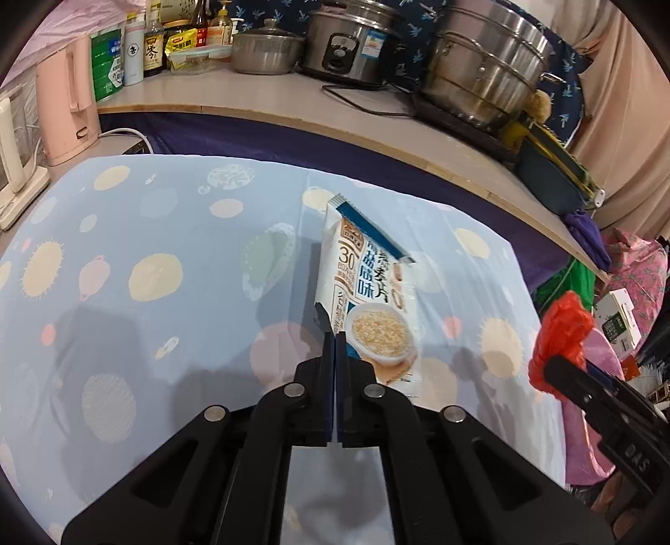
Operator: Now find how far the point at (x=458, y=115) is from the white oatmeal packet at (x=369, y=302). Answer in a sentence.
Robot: The 3D distance between the white oatmeal packet at (x=369, y=302) and the point at (x=458, y=115) comes to 53.6 cm.
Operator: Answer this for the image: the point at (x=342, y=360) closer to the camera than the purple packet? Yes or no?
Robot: I can't see the purple packet here.
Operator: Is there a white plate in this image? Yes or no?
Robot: No
